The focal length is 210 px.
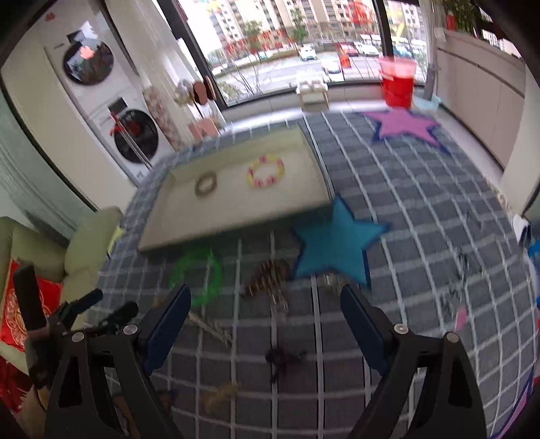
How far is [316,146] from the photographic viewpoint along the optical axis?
1.117ft

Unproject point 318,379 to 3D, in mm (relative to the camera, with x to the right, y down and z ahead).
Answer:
(49, 134, 148)

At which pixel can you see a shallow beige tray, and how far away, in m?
(203,220), 0.312 m

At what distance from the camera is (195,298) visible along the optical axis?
0.24 m

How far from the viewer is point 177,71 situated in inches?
54.52

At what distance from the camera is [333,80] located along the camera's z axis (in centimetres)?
149.9

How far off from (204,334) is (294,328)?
0.332ft

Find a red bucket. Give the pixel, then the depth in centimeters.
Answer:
[398,84], 110.2 centimeters

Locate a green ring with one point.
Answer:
[197,274]

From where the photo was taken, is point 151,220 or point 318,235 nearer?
point 318,235

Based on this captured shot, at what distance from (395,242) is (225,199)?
0.820 ft

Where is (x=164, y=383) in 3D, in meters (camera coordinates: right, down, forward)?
(-0.120, 0.184, 0.177)

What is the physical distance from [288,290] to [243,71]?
6.886 ft

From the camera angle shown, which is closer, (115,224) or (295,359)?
(295,359)

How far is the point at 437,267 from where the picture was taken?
16.3 centimetres

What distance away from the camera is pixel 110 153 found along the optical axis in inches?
43.50

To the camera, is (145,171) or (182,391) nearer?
(182,391)

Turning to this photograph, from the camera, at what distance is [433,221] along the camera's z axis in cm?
19.3

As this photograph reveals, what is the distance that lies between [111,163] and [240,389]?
1.24 meters

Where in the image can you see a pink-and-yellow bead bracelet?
(266, 171)

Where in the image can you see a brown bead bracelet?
[267,275]

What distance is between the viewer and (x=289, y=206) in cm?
27.5
